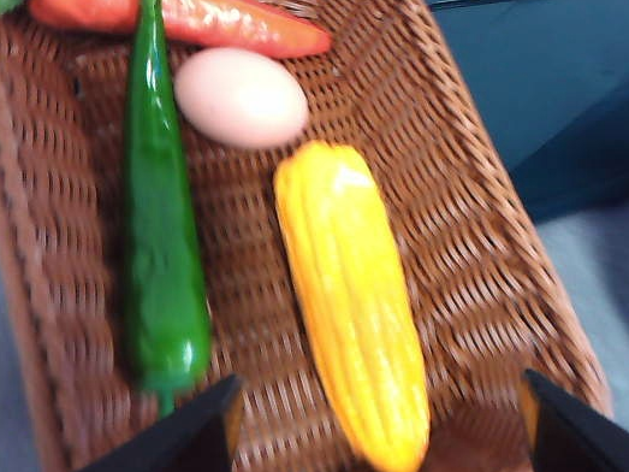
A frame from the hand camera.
Looking through the camera, the egg is about 9.5 inches away.
The egg is approximately 2.3 inches in width.
Measured from the camera, the carrot is 10.0 inches away.
